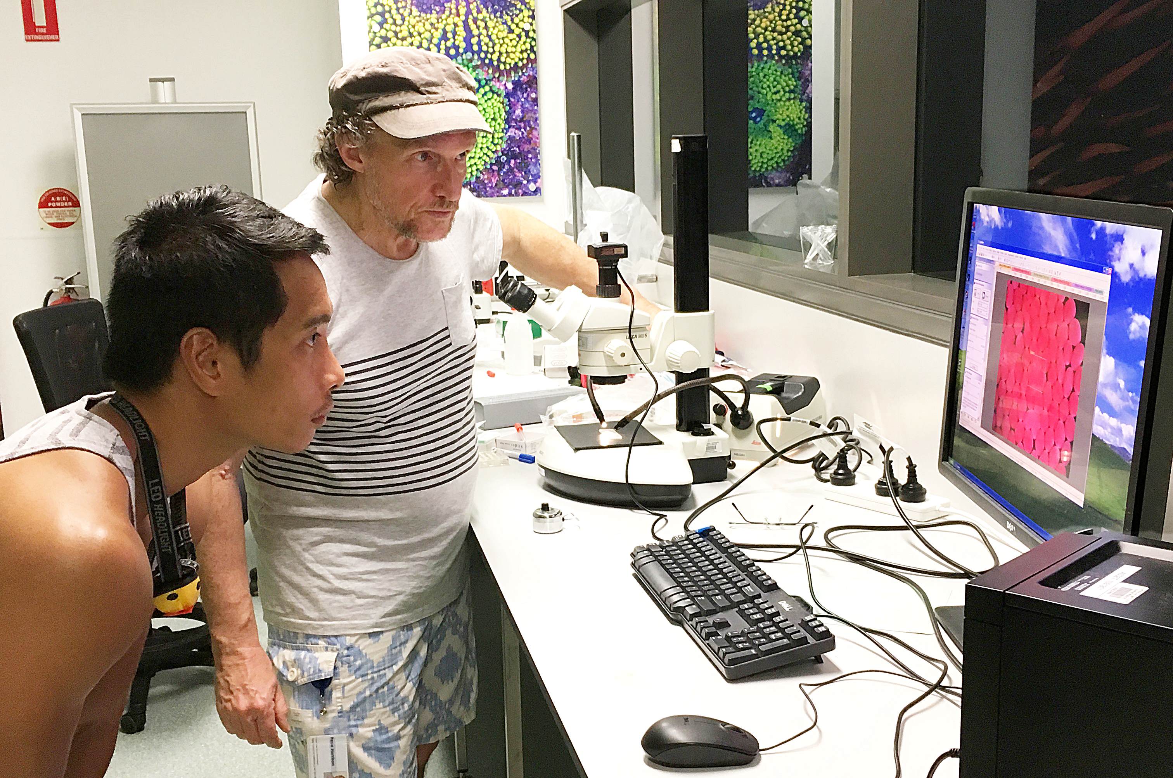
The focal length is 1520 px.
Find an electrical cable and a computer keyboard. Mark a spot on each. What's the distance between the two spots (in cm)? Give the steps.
Electrical cable: at (642, 419), depth ≈ 229.6 cm
Computer keyboard: at (730, 604), depth ≈ 179.2 cm
Difference in the image plane ≈ 22.5 cm
Depth difference = 229.6 - 179.2 = 50.4 cm
Total distance = √(difference in the image plane² + depth difference²) = √(22.5² + 50.4²) = 55.2 cm
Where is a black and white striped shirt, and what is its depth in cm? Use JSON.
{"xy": [378, 439], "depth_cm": 206.9}
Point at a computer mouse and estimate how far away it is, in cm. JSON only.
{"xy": [698, 743], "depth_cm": 153.8}
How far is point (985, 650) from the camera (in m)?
1.304
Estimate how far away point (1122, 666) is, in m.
1.247
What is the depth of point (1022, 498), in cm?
170.5
